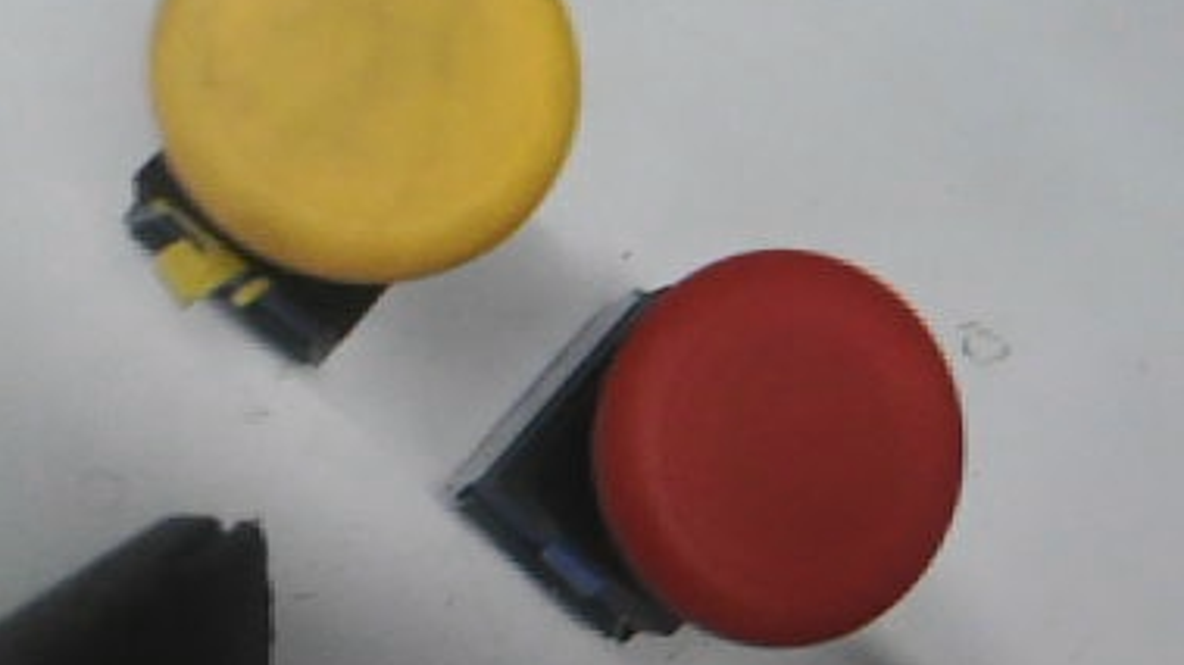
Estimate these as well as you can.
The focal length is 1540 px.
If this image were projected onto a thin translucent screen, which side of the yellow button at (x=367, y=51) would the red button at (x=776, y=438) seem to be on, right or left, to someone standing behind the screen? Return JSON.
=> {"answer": "left"}
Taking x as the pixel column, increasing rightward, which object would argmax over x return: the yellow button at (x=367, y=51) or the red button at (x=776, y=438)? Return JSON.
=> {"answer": "the red button"}
